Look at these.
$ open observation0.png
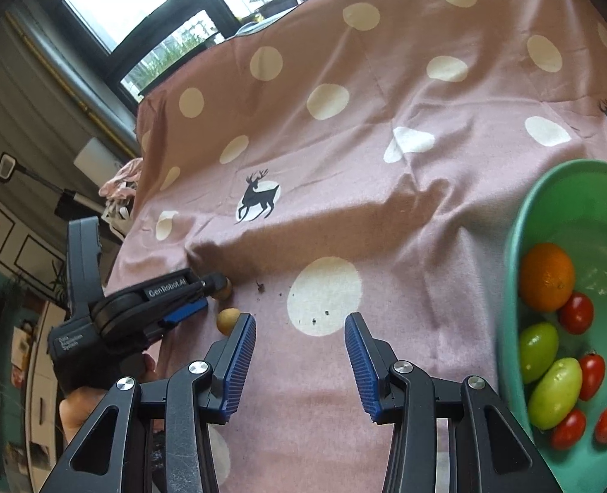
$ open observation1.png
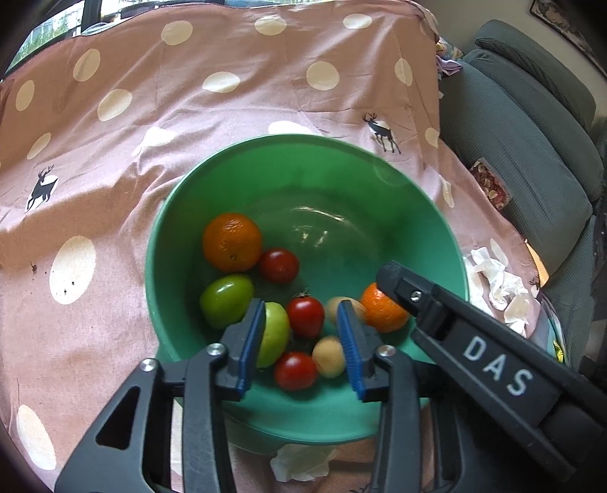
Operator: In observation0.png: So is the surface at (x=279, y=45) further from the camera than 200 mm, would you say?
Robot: Yes.
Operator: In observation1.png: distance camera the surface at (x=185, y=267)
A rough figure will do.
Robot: 136 mm.
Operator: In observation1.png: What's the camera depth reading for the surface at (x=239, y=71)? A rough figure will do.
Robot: 327 mm.
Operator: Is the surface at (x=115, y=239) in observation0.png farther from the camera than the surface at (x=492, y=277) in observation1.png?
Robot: Yes.
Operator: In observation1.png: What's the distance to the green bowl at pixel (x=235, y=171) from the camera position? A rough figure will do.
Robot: 161 mm.
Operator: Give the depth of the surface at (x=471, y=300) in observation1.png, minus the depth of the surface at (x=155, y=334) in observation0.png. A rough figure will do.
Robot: 48 mm.
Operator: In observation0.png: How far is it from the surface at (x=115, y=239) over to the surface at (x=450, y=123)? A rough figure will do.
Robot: 1491 mm.
